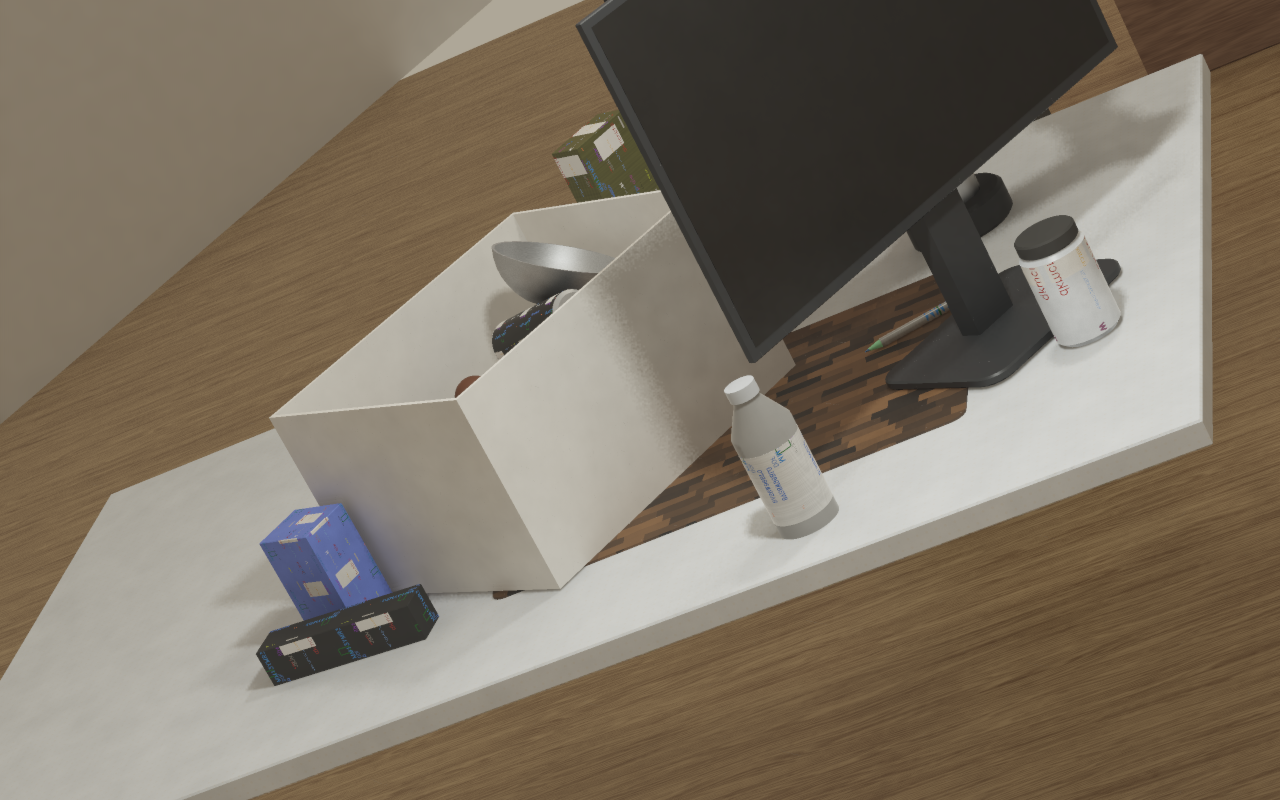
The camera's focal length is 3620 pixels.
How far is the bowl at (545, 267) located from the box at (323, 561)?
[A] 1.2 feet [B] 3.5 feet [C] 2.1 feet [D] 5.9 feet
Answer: [A]
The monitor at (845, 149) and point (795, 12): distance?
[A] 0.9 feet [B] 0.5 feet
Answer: [B]
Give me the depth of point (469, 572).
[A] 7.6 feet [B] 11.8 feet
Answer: [B]
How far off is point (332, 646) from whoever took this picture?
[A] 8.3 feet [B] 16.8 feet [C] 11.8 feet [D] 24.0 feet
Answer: [C]
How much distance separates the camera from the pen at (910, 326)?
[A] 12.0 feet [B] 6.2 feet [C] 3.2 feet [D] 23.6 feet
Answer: [A]
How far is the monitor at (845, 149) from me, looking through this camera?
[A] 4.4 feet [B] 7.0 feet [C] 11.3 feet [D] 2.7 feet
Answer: [C]
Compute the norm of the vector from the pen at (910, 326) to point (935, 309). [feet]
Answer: 0.1 feet
